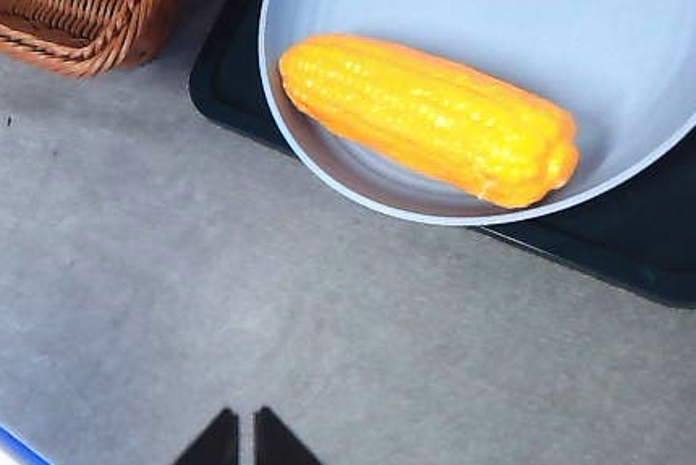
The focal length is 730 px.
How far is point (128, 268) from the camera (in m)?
0.383
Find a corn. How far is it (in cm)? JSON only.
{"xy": [450, 122], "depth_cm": 27.9}
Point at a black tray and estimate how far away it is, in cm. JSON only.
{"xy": [667, 235], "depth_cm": 28.0}
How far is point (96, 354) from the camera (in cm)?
37.9
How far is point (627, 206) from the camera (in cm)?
28.8
